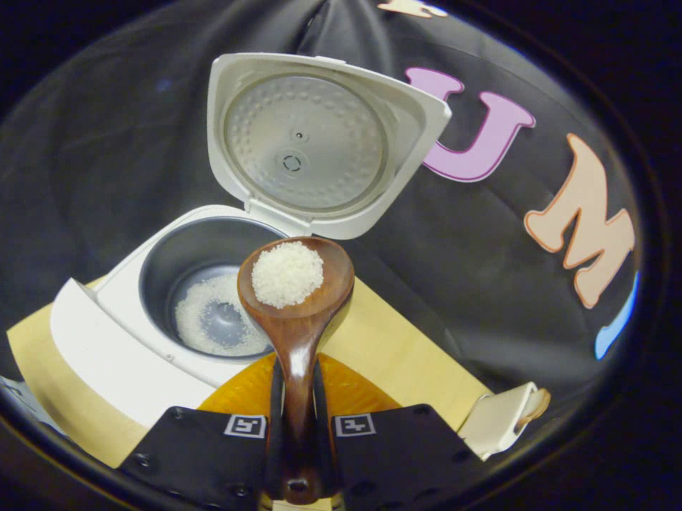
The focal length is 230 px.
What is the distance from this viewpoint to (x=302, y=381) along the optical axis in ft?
0.315

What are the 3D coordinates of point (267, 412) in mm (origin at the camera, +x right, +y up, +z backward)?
(-26, -74, -69)

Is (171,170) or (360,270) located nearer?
(171,170)

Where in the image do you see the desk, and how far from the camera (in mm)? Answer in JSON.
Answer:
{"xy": [405, 348], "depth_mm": 418}

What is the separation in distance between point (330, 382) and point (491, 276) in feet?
1.668

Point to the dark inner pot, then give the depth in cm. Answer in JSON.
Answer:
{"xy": [199, 284], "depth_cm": 28.9}

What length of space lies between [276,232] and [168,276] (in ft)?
0.533

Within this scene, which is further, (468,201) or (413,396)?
(468,201)

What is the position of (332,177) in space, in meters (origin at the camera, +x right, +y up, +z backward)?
(-0.007, 0.099, -0.242)

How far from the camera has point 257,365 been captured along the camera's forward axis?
109 millimetres

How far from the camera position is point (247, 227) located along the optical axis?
0.944ft

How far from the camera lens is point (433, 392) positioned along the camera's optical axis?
359mm

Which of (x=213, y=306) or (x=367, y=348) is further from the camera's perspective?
(x=367, y=348)

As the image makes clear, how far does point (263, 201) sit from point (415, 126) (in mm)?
222

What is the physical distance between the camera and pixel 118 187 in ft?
1.041

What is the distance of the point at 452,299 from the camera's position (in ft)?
1.779

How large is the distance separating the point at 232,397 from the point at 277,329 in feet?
0.164

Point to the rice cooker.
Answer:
(128, 355)

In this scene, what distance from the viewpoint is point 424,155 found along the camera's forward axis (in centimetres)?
18.4

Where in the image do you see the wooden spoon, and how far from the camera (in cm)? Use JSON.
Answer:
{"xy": [296, 312], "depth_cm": 12.4}

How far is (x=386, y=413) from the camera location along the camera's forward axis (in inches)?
2.60

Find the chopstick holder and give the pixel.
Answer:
[501, 426]
